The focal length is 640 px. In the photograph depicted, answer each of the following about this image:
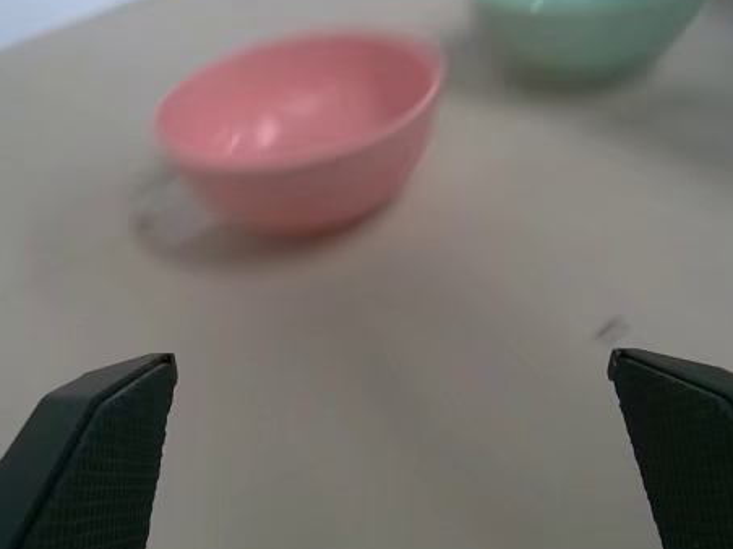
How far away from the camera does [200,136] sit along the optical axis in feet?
1.049

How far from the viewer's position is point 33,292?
0.301 meters

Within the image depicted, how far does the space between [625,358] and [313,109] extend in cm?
28.2

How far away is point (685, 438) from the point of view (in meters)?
0.082

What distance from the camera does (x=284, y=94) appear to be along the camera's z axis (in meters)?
0.353

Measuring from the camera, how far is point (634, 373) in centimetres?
9.7

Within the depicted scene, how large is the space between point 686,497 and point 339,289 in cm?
19.2

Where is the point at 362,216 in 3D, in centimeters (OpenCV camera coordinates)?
(-0.2, -2.7, 30.1)

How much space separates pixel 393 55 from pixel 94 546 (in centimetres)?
30.3

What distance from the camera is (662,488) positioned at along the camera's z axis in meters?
0.088

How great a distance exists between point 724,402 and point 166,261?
265 mm

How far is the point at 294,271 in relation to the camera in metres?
0.279

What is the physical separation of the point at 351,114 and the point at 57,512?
31.2 centimetres

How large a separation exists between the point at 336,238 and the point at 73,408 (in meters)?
0.224

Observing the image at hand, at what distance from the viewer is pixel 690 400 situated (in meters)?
0.082

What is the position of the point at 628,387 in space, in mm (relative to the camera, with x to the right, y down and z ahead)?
(40, 17, 99)

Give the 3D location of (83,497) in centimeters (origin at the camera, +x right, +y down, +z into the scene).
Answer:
(-3.0, 2.4, 6.5)

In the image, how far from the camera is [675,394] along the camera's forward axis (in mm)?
85
